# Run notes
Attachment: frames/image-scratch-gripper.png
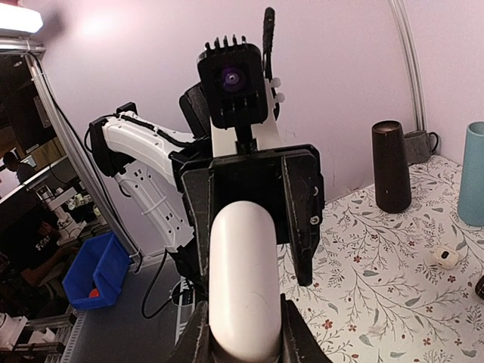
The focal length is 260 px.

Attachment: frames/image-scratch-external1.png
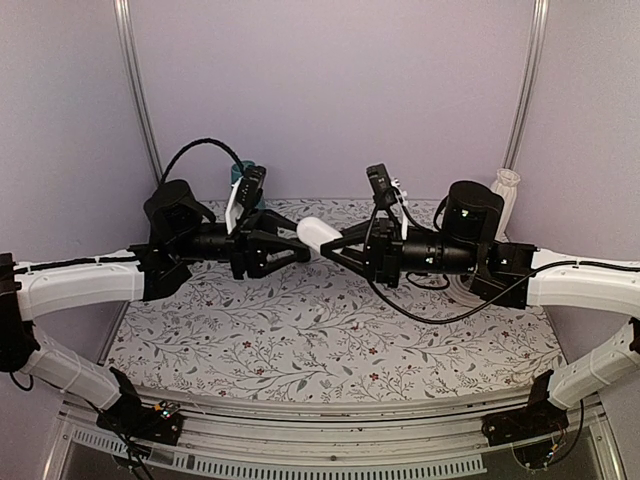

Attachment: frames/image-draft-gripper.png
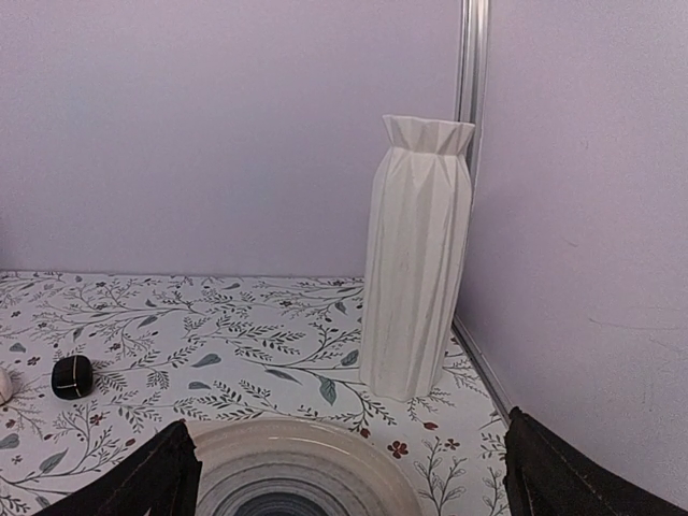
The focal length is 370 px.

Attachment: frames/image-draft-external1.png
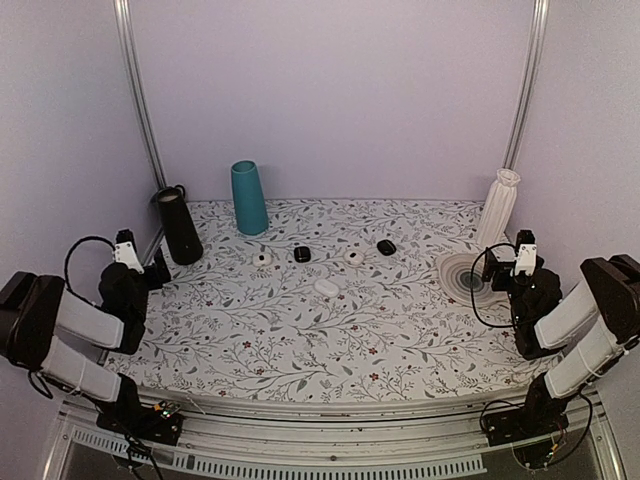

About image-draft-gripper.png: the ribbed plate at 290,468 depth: 22.9 cm.
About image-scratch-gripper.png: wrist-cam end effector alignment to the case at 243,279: Left 0.1 cm and up 2.9 cm.
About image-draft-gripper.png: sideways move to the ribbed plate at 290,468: Left 4.0 cm.
